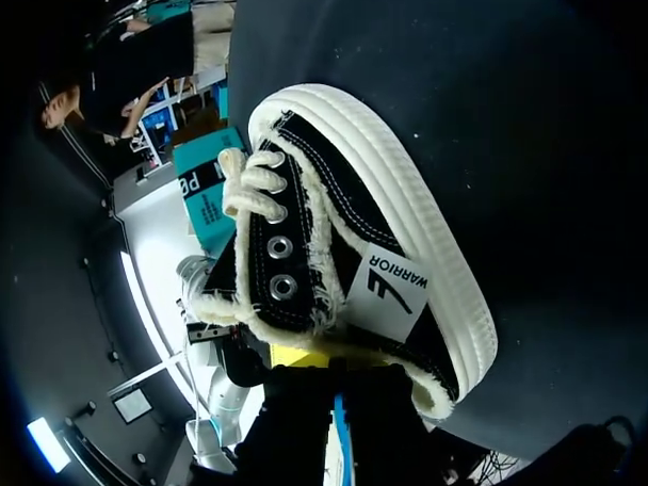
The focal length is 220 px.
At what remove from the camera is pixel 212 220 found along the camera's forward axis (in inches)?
13.87

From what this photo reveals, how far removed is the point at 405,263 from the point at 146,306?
117.75 inches

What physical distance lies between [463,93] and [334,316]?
0.110m

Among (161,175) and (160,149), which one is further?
(161,175)

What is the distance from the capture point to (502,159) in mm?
64

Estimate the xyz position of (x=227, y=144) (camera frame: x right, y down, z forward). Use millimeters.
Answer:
(-193, -198, 387)

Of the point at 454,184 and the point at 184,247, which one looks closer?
the point at 454,184

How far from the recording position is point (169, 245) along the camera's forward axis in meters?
2.272

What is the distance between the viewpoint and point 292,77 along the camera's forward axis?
0.542ft

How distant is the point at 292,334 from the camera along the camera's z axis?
0.080 m

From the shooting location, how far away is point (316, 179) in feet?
0.351

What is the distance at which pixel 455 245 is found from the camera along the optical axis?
96 millimetres

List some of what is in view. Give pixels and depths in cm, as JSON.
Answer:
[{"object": "teal box", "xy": [208, 181], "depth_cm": 36.0}, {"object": "shoe", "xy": [341, 242], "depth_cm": 10.0}]

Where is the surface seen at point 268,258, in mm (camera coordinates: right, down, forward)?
(-24, 6, 93)

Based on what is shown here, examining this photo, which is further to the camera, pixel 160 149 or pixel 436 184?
pixel 160 149

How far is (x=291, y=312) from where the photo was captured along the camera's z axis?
84mm

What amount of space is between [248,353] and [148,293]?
112.25 inches

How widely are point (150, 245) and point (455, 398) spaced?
9.929 feet
